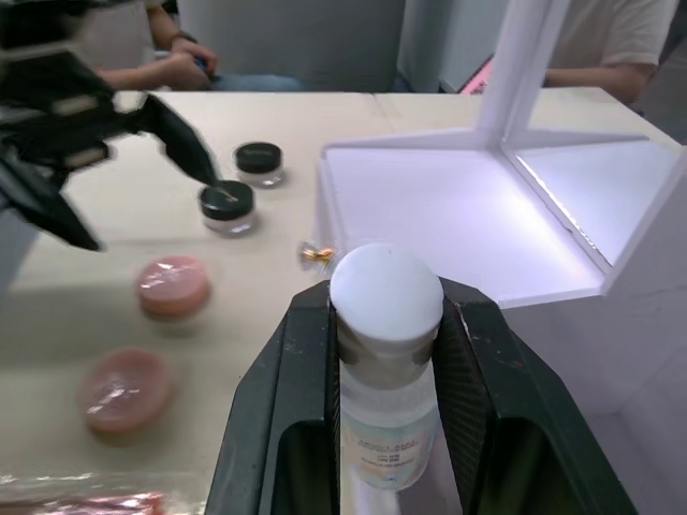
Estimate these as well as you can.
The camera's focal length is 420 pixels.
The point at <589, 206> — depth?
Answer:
about 8.7 in
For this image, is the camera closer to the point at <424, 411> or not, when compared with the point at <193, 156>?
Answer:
yes
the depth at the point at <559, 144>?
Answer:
about 10.7 in
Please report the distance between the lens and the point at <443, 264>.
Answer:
about 7.4 in
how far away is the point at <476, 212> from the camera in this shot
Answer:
about 8.7 in
